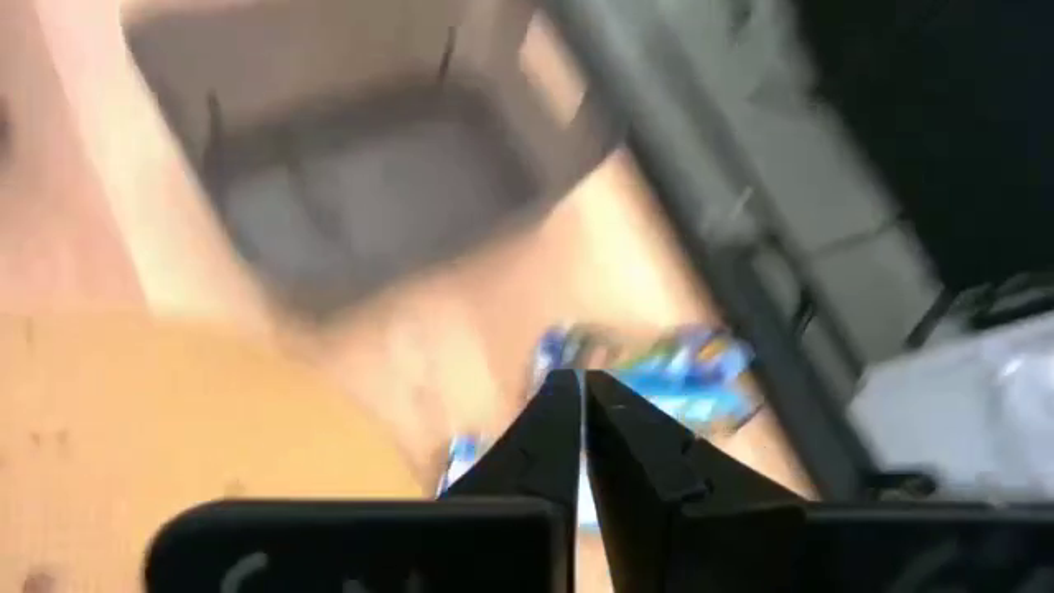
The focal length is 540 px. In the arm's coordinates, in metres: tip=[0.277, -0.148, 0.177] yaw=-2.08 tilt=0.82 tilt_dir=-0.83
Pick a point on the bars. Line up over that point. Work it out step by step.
Bars: at (661, 363)
Going straight down, the gripper lands at: (433, 472)
Offset right in the image ≈ 0.118 m
Offset up in the image ≈ 0.059 m
Image right, in the arm's axes = (cos(yaw), sin(yaw)) = (cos(-2.08), sin(-2.08)) = (-0.487, -0.873)
Image up, in the arm's axes = (-sin(yaw), cos(yaw)) = (0.873, -0.487)
Move = offset right · image right + offset up · image up = 0.118 · (-0.487, -0.873) + 0.059 · (0.873, -0.487) = (-0.006, -0.132) m
Target = tip + move = (0.277, -0.148) + (-0.006, -0.132) = (0.271, -0.280) m
Distance to move = √((-0.006)² + (-0.132)²) = 0.132 m
Lined up to begin with (within 0.02 m)? 0.132 ≥ 0.02, so no
